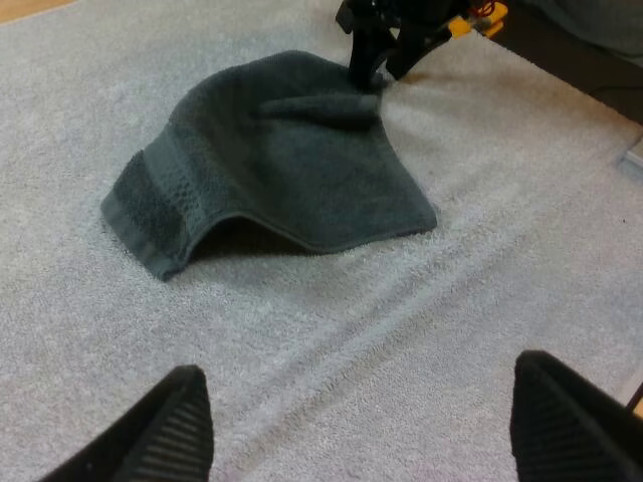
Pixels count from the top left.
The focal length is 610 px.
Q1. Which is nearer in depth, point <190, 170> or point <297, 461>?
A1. I'd say point <297, 461>.

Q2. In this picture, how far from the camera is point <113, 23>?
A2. Close to 61.9 cm.

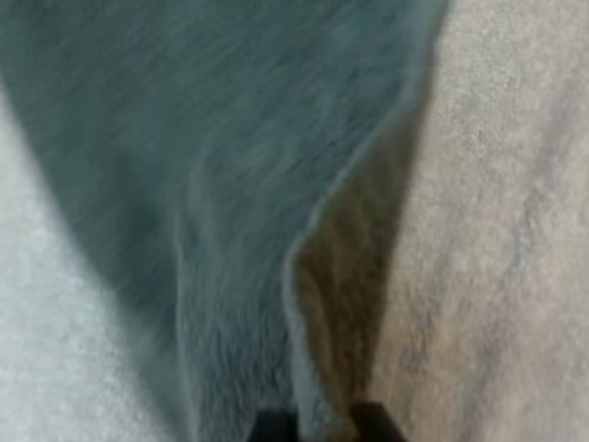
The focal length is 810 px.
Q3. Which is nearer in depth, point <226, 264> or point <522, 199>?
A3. I'd say point <226, 264>.

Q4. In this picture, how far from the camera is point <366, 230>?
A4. Close to 30.5 cm.

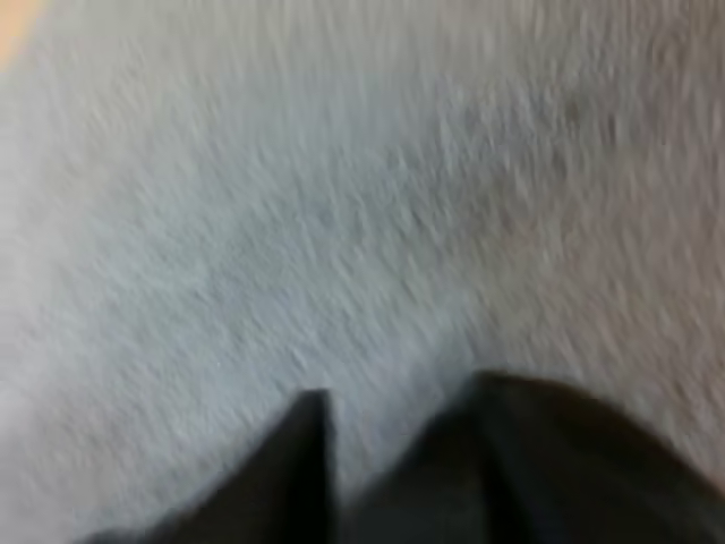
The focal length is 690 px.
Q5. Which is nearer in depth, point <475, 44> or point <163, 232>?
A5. I'd say point <475, 44>.

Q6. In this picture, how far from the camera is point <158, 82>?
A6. Close to 27.6 cm.

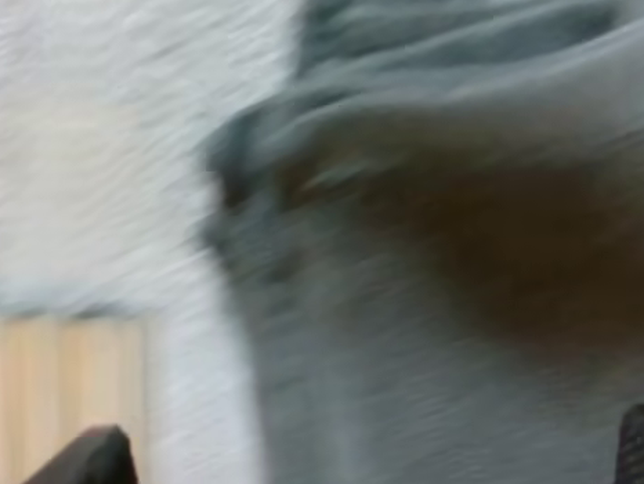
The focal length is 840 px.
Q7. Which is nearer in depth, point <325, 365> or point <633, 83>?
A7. I'd say point <633, 83>.

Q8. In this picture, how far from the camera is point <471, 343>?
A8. Close to 21.0 cm.

